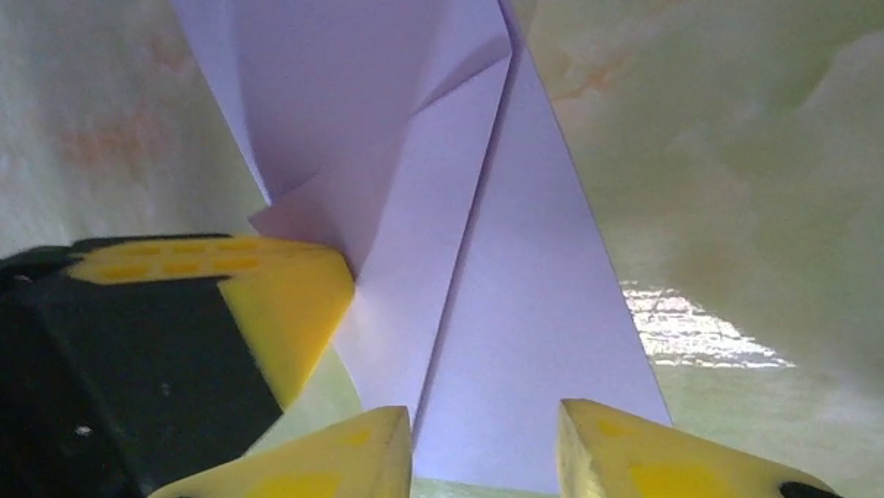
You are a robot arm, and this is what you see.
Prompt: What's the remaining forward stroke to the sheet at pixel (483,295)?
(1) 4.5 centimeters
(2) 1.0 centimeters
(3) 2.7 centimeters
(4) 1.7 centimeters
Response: (1)

